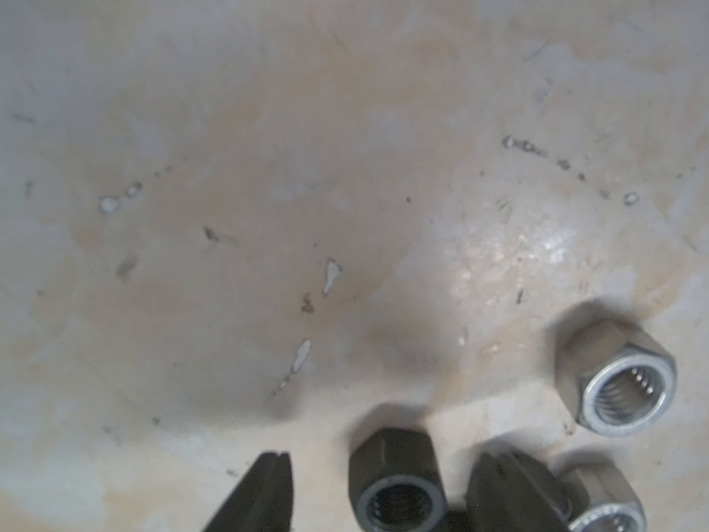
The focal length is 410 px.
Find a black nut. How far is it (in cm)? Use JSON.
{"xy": [393, 476], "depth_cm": 9.8}
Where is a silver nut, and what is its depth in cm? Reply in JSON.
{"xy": [614, 369], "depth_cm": 9.4}
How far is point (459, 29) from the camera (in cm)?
7.8
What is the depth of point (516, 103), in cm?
8.3
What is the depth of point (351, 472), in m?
0.108
